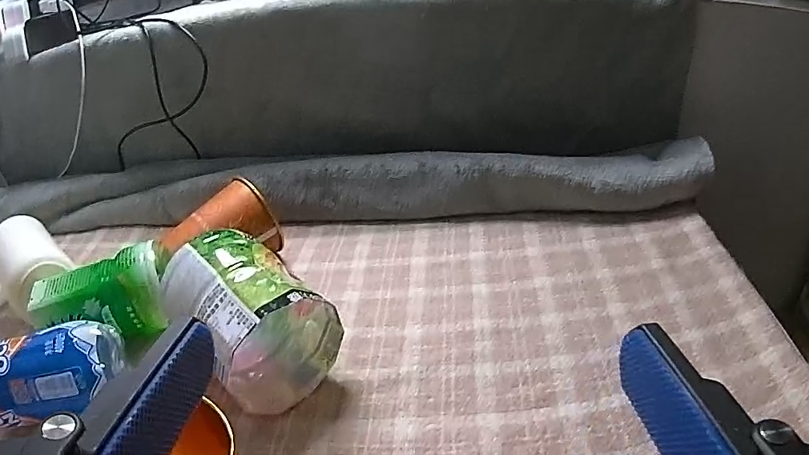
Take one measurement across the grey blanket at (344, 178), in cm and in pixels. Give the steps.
Actual size ≈ 5.6 cm
Opposite edges: (343, 156), (346, 219)
Apparent size = √((346 − 343)² + (219 − 156)²) = 63 px
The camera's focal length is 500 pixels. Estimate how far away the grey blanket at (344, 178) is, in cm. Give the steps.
Distance = focal length × actual size ÷ apparent size = 500 × 5.6 ÷ 63 = 44.4 cm
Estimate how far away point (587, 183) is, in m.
0.399
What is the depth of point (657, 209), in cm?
41.0
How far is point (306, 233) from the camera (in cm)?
43.2
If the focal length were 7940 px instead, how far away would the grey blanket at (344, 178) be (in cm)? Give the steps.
Distance = focal length × actual size ÷ apparent size = 7940 × 5.6 ÷ 63 = 705.8 cm
